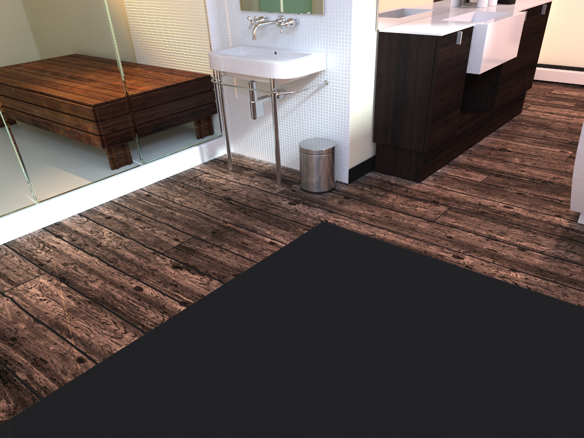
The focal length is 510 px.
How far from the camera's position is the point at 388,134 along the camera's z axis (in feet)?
10.0

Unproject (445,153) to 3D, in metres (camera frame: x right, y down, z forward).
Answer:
(0.99, -0.55, 3.24)

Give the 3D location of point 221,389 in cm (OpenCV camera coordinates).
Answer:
(-9, 19, 66)

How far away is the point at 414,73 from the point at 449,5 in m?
0.94

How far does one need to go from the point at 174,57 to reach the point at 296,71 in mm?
887

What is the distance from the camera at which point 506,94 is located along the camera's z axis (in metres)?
3.70

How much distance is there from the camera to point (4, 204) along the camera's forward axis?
8.43ft

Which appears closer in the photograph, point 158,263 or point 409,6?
point 158,263

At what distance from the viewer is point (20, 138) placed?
2.52 m

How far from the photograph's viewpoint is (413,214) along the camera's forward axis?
2728mm

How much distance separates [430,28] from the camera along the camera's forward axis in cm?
276

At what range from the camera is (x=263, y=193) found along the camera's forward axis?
3.03 metres

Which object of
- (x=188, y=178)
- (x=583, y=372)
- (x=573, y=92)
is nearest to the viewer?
(x=583, y=372)

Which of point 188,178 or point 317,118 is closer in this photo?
point 317,118

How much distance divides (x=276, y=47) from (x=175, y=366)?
8.65 feet

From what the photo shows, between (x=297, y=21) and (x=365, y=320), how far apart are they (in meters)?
2.43

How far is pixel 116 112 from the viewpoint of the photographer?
2.89 m

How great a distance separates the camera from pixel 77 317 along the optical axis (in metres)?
2.06

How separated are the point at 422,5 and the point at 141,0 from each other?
166cm

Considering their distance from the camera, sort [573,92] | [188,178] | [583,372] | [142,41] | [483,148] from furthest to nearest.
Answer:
[573,92] → [483,148] → [188,178] → [142,41] → [583,372]

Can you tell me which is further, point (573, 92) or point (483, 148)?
point (573, 92)

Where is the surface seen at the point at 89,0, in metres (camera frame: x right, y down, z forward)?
(-1.04, -1.22, 2.58)

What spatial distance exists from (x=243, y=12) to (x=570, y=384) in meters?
2.91
